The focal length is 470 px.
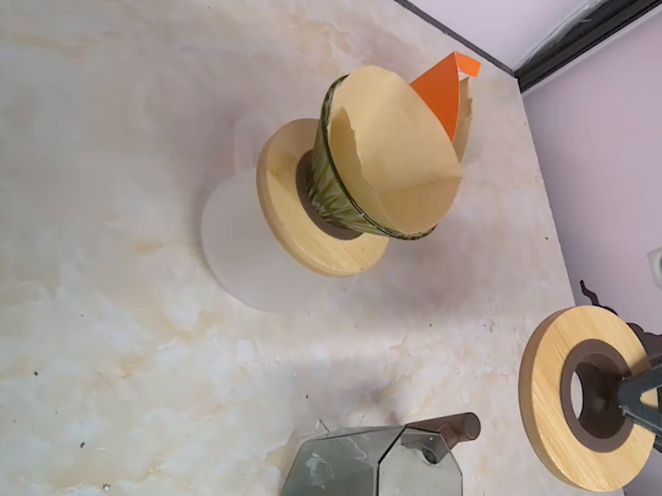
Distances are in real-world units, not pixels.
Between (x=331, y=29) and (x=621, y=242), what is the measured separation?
55.5 cm

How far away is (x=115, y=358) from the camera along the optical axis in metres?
0.300

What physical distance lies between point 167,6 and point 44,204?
187 millimetres

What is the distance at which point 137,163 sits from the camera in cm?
35.0

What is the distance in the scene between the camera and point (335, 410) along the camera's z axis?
0.378 m

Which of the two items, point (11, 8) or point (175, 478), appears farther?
point (11, 8)

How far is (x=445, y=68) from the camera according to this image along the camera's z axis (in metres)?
0.447

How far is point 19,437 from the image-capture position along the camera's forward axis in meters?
0.262

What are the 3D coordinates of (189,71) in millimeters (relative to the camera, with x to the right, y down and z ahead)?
(-105, -127, 400)

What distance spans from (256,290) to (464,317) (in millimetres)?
267

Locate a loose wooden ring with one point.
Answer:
(543, 407)

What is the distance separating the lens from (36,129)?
319 mm

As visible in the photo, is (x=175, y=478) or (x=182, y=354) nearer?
(x=175, y=478)

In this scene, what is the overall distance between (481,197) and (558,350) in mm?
396

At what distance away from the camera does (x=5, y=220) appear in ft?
0.961

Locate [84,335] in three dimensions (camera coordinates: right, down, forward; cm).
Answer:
(-13.8, 4.8, 29.5)

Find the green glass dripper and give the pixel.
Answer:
(342, 203)

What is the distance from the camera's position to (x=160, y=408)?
305 millimetres

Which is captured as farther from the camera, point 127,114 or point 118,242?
point 127,114
